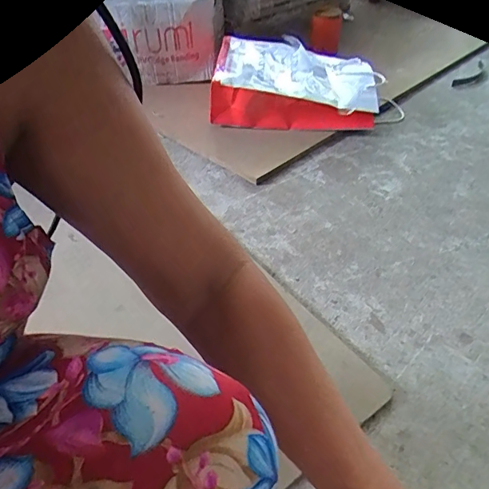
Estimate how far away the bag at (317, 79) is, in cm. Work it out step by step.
Endpoints: (209, 107), (404, 111)
Physical span: about 45.3 cm
Span in pixels = sqrt((404 - 209)^2 + (111 - 107)^2) = 195 px
Focal length: about 450 px
Distance = focal length * physical span / span in pixels = 450 * 45.3 / 195 = 104.5 cm
